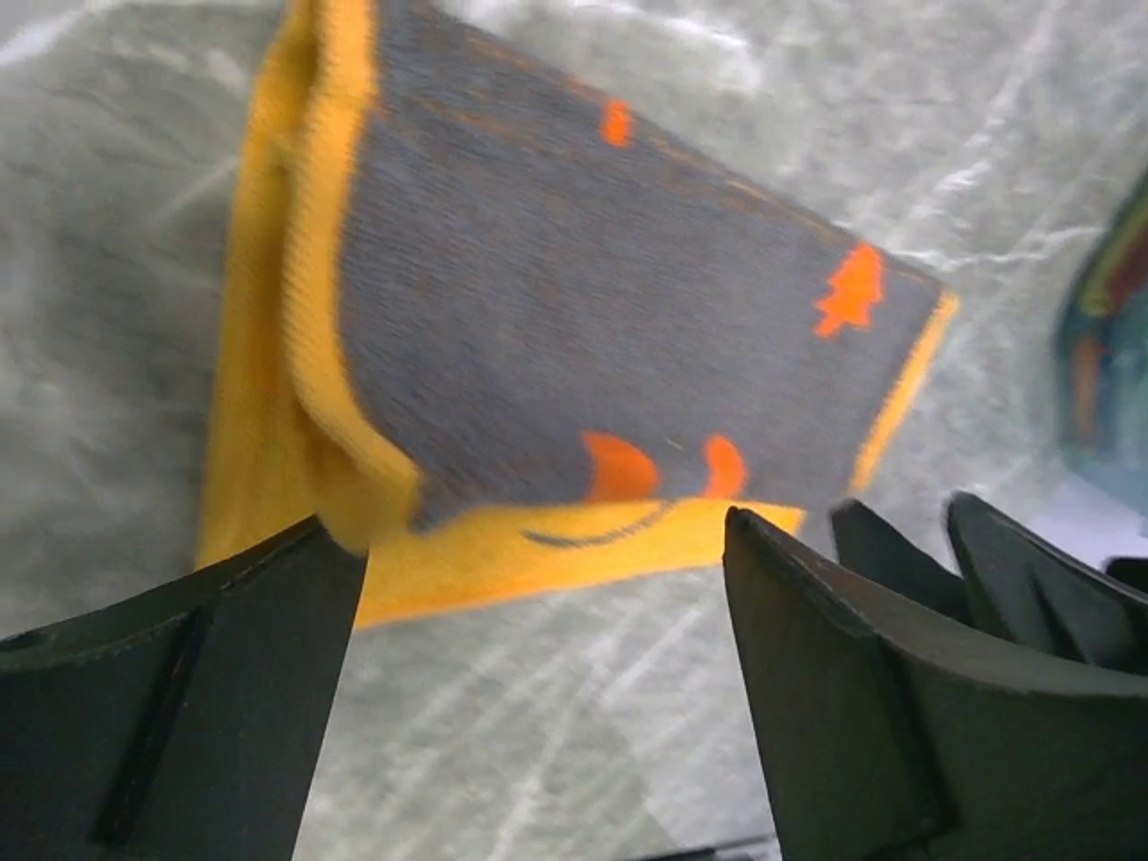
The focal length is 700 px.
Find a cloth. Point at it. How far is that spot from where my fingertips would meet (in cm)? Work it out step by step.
Where the fingertips would meet: at (543, 518), depth ≈ 14.9 cm
Cloth: at (603, 287), depth ≈ 17.8 cm
Ahead = object depth - fingertip depth = 17.8 - 14.9 = 2.9 cm
Right of the fingertips ≈ 1.4 cm
Down from the fingertips ≈ -5.5 cm
Total distance = √(ahead² + right² + down²) = √(2.9² + 1.4² + (-5.5)²) = 6.4 cm
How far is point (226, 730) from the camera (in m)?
0.089
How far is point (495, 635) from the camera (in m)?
0.241
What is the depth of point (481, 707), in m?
0.254
